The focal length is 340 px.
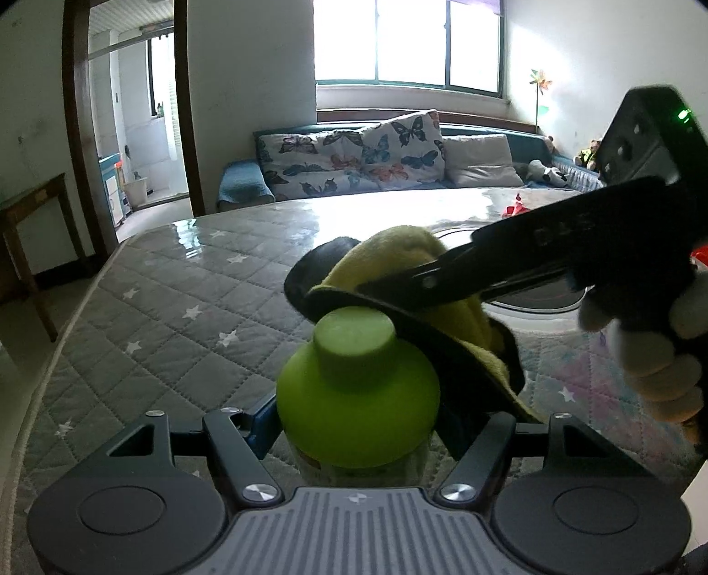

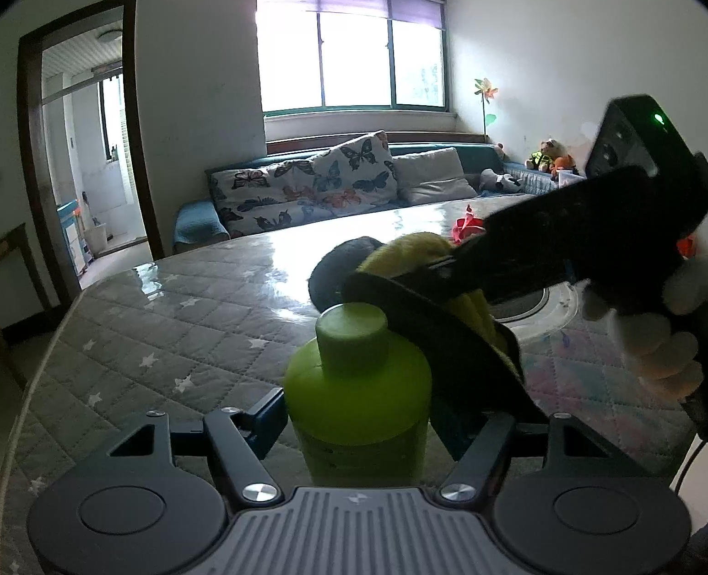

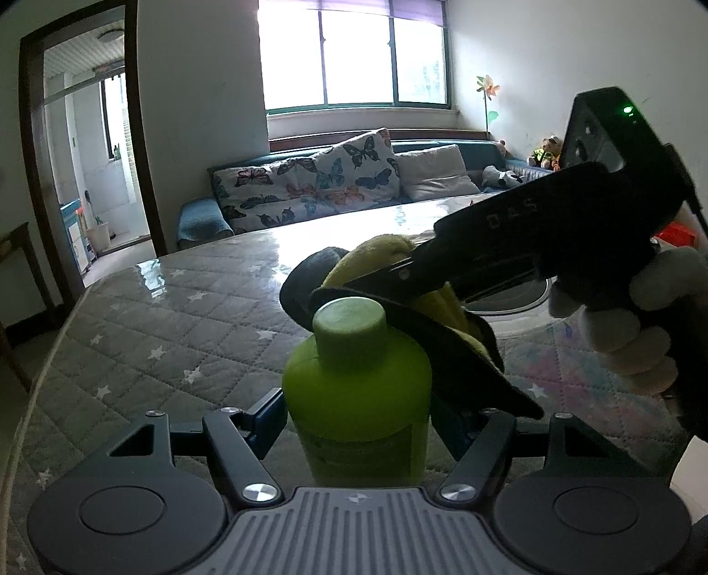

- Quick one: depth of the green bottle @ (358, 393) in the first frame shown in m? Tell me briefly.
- 0.101 m.
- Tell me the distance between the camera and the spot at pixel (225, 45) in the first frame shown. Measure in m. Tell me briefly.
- About 1.462 m.
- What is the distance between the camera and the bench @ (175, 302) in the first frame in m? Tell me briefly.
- 0.339 m, roughly.
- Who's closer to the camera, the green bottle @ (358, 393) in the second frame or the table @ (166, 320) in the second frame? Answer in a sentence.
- It looks like the green bottle is nearer.
